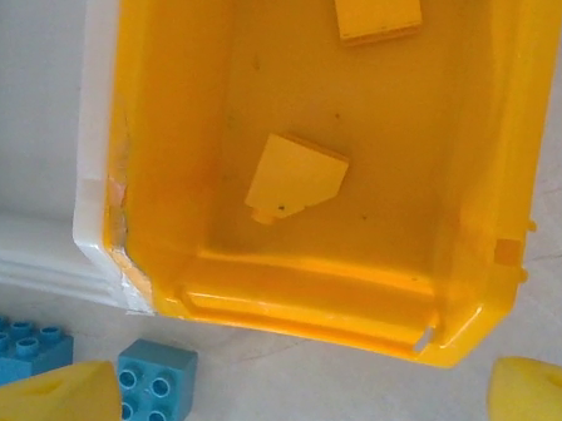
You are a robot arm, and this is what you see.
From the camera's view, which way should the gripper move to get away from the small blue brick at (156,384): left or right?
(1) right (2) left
(1) right
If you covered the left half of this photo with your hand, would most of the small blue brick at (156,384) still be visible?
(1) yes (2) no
(2) no
